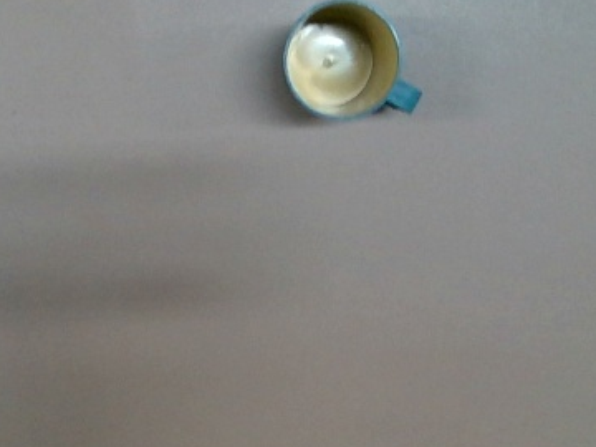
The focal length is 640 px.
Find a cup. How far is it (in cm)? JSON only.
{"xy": [341, 48], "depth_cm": 52.9}
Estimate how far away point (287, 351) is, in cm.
60.9
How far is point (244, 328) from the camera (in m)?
0.604
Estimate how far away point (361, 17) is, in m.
0.493
